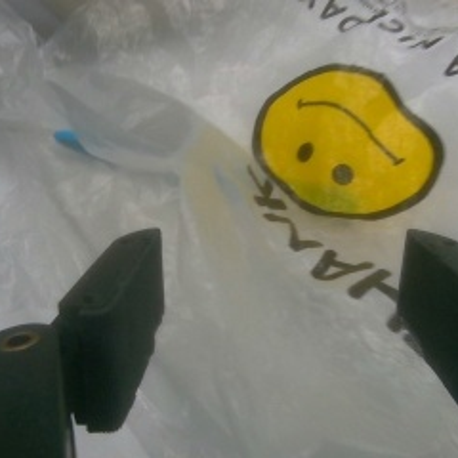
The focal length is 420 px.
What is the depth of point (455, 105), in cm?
22.5
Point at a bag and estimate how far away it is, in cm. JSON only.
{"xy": [300, 315], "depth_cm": 19.5}
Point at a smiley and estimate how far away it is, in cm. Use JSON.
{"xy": [344, 142], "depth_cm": 22.9}
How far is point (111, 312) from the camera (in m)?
0.067
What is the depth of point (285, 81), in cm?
26.1
